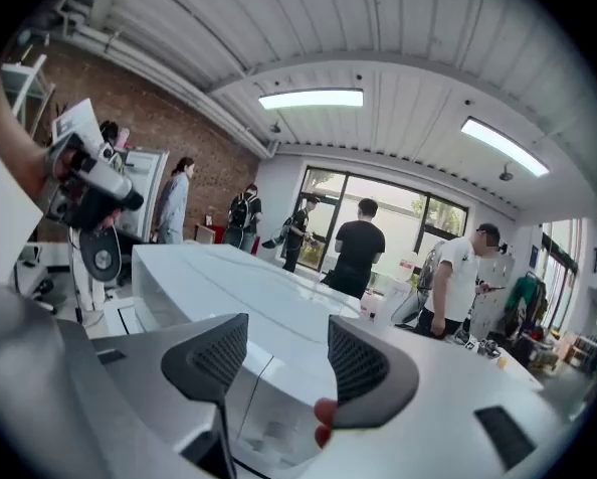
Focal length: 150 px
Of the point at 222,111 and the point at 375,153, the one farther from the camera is the point at 375,153.
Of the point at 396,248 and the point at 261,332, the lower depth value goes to the point at 261,332.
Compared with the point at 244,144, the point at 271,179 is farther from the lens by 0.66 m.
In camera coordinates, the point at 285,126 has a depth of 2.47 m.
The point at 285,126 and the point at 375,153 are 1.74 m apart.
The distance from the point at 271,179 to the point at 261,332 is 3.63 m.
